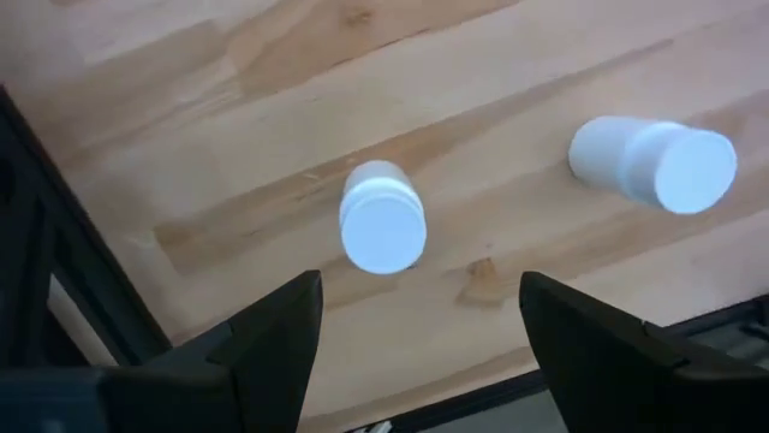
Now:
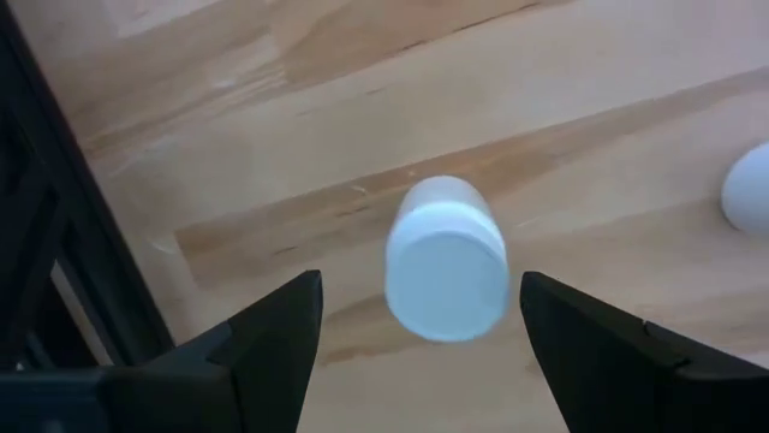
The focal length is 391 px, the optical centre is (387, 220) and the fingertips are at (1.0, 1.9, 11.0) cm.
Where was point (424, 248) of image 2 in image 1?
[368, 210]
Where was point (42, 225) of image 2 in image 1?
[38, 235]
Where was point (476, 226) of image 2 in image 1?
[402, 193]
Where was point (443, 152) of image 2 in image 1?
[373, 142]
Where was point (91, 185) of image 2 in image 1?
[69, 195]
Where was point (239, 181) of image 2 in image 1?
[207, 179]
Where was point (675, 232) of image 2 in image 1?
[541, 189]
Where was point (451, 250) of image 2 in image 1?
[386, 210]
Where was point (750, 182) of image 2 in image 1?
[587, 145]
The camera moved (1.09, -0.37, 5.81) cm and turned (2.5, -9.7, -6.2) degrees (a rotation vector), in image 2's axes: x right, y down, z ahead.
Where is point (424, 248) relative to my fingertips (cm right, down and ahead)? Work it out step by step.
Match in image 1: (368, 210)
Lens distortion: small
Without the rotation = (368, 210) rotated by (-2.5, 9.7, 6.2) degrees = (435, 229)
Shift in y = 229 - 248 = -19 px
Pixels from centre = 229 - 220 = 9 px
Depth = (focal length * move down - pixels from centre * move ahead) / shift = (391 * (-0.37) - 9 * 5.81) / (-19) = (-144.67 - 52.29) / (-19) = -196.96 / (-19) = 10.4 cm
Right of the camera = (x - centre x) * depth / focal length = (424 - 387) * 10.4 / 391 = 1.0 cm
Down from the camera = (y - centre y) * depth / focal length = (248 - 220) * 10.4 / 391 = 0.7 cm
From the fingertips = (right, down, depth) - fingertips = (1.0, 0.7, 10.4) - (1.0, 1.9, 11.0) = (0.0, -1.2, -0.6) cm
If I closed now, would that point be between the fingertips? maybe
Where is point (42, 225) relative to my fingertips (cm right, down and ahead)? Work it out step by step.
Match in image 1: (38, 235)
Lens distortion: small
Without the rotation = (38, 235) rotated by (-2.5, 9.7, 6.2) degrees = (141, 219)
Shift in x = 141 - 42 = 99 px
Pixels from centre = 141 - 387 = -246 px
Depth = (focal length * move right - pixels from centre * move ahead) / shift = (391 * 1.09 - (-246) * 5.81) / 99 = (426.19 - (-1429.26)) / 99 = 1855.45 / 99 = 18.7 cm
Right of the camera ~ -16.8 cm
Down from the camera ~ 0.3 cm
From the fingertips = (right, down, depth) - fingertips = (-16.8, 0.3, 18.7) - (1.0, 1.9, 11.0) = (-17.8, -1.6, 7.7) cm
If I closed now, would that point be between the fingertips? no
